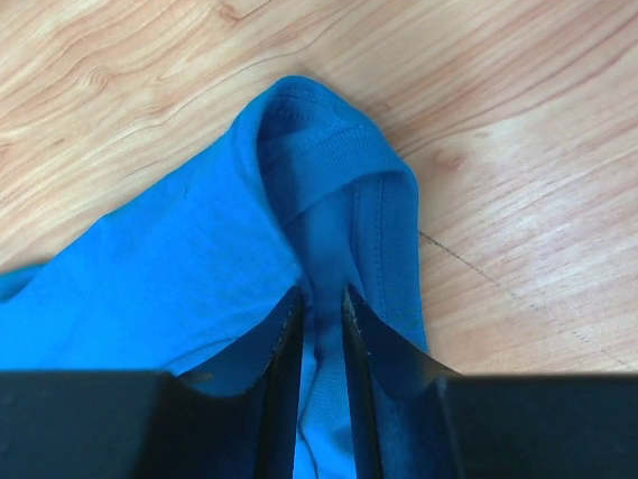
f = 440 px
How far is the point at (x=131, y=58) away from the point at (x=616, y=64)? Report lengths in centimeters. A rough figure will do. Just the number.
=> 15
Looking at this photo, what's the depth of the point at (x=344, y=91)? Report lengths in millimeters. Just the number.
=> 135
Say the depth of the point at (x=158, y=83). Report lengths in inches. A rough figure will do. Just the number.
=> 6
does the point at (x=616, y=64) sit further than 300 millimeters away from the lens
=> no
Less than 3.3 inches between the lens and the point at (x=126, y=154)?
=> no
